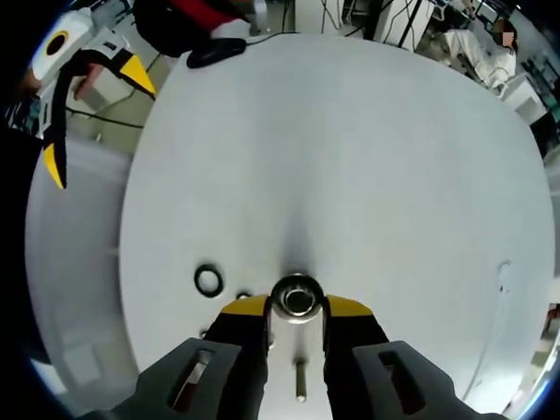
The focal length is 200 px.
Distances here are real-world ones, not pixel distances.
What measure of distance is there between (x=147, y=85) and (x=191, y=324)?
240 millimetres

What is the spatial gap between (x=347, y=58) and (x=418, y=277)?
1.073 ft

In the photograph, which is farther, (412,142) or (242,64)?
(242,64)

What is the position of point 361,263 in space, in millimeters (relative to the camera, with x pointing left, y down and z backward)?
(-77, 51, -171)

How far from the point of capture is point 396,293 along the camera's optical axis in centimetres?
16.1

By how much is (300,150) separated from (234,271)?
0.14 m

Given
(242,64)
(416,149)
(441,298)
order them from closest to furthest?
(441,298)
(416,149)
(242,64)

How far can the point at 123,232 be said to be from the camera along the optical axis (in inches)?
7.96

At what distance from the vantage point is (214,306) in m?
0.17

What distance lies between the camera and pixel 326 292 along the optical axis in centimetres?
16.8

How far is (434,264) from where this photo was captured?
0.16 m

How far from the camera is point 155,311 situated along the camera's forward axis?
0.578 ft

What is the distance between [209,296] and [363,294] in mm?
153

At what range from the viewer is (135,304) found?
18.0 cm

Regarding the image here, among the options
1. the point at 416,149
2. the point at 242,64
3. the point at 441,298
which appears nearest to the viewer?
the point at 441,298

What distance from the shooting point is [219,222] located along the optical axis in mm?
192

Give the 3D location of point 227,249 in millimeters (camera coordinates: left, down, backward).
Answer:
(52, 39, -185)

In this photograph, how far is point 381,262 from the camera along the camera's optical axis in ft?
0.56

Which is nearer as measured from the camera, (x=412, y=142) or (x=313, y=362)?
(x=313, y=362)

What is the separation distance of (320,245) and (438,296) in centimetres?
15.8

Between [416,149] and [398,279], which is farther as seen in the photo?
[416,149]

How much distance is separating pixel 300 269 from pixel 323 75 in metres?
0.25

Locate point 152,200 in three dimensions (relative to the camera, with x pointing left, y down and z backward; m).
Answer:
(0.158, -0.012, -0.206)
